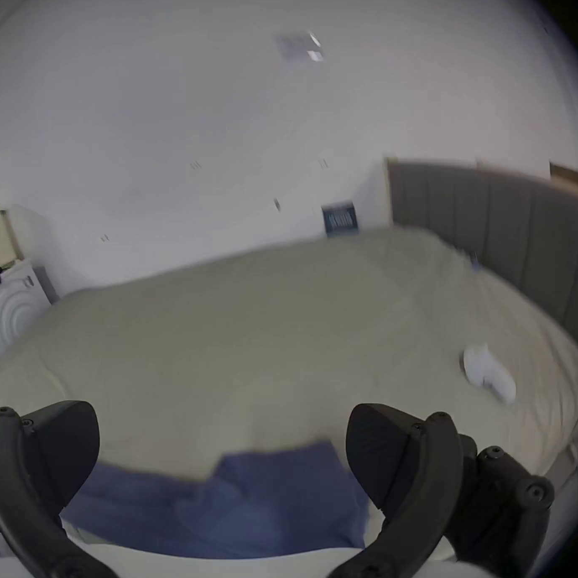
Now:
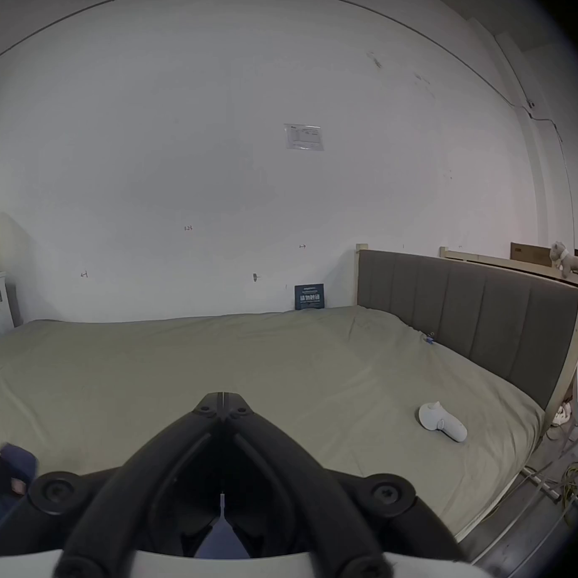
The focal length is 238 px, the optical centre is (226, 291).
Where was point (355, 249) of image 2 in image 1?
[382, 162]
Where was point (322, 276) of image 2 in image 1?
[351, 193]
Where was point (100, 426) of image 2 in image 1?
[126, 391]
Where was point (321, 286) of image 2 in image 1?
[351, 205]
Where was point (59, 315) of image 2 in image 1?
[90, 284]
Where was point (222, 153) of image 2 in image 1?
[213, 82]
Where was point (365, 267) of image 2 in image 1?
[396, 181]
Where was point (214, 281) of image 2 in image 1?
[234, 216]
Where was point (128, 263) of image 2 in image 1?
[143, 216]
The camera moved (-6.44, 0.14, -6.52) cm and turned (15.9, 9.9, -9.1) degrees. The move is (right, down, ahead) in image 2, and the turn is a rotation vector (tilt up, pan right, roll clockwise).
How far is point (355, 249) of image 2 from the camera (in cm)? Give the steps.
Same point in image 1: (382, 162)
Lens distortion: too large to triangulate
Depth by eye ≈ 124.1 cm
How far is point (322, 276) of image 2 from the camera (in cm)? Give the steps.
Same point in image 1: (351, 193)
Lens distortion: too large to triangulate
Depth by eye ≈ 126.7 cm
